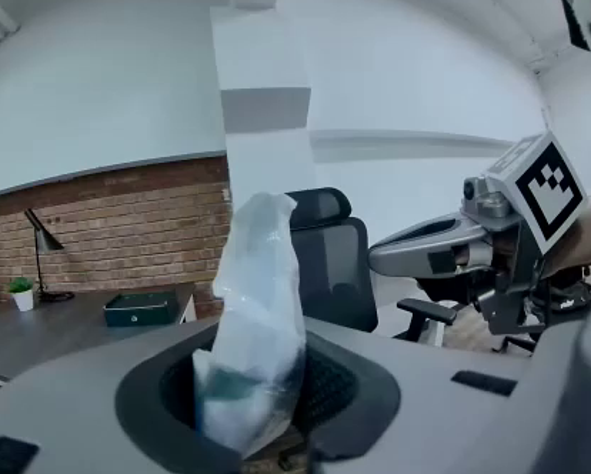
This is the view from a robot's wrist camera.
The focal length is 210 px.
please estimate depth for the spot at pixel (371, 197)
140.6 cm.
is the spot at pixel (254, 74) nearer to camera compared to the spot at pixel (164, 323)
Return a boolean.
False
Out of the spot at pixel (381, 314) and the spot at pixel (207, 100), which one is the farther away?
The spot at pixel (381, 314).
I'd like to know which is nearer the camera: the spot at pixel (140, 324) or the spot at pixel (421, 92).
The spot at pixel (140, 324).
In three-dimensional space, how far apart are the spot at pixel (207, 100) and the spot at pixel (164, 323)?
105.2 cm.
